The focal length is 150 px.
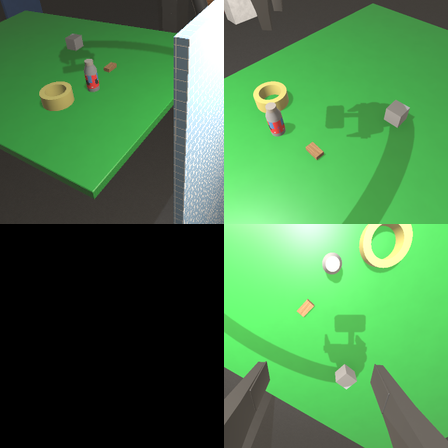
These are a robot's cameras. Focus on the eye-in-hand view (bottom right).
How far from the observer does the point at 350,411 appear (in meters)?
0.698

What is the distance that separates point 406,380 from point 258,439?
7.507 ft

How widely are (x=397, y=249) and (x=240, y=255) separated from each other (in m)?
0.413

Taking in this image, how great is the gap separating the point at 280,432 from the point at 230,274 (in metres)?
2.141

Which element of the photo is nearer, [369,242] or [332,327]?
[369,242]

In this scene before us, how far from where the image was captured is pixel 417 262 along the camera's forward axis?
43.5 cm

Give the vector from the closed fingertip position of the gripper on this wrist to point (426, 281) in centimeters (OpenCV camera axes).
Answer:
(27.0, -18.4, 34.9)

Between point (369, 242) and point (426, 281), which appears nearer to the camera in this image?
point (369, 242)

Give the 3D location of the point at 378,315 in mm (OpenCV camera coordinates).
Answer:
(136, -66, 497)

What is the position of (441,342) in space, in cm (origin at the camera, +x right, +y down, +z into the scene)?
(36.4, 2.3, 55.7)

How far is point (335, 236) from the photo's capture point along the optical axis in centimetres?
39.2

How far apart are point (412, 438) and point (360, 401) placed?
2.161ft

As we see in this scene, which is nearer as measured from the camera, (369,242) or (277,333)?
(369,242)

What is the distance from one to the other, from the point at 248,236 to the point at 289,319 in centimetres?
24.4

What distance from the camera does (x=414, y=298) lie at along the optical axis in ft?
1.574

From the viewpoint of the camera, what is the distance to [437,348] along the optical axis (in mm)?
567

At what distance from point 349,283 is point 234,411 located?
1.421ft

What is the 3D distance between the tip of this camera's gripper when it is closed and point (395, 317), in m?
0.450

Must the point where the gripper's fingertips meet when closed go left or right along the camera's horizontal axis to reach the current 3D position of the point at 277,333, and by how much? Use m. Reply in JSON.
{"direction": "left", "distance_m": 0.189}

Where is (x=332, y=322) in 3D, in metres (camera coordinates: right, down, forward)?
(-0.014, -0.043, 0.498)

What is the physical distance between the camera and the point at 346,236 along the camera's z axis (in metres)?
0.394

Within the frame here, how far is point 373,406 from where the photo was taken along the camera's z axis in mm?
691

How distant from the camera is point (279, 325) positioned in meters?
0.491

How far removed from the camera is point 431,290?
0.473m
